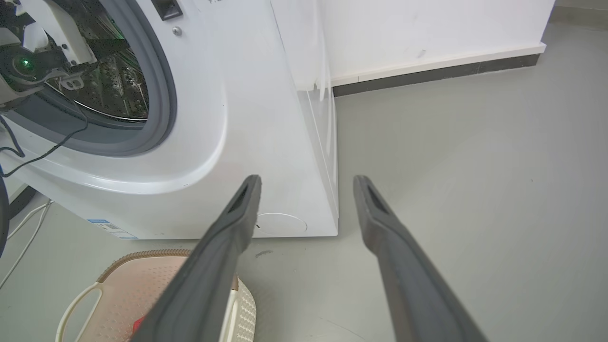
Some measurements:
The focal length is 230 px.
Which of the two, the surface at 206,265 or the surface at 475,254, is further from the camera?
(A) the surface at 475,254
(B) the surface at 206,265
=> A
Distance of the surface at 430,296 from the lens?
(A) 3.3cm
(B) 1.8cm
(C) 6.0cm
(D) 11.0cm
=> C
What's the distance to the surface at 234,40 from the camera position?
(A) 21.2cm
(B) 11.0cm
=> A
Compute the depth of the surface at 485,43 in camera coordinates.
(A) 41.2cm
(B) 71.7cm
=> B
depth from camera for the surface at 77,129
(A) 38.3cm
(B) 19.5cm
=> A
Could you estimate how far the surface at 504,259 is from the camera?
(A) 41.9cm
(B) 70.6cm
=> A
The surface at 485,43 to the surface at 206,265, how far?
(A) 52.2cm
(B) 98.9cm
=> B
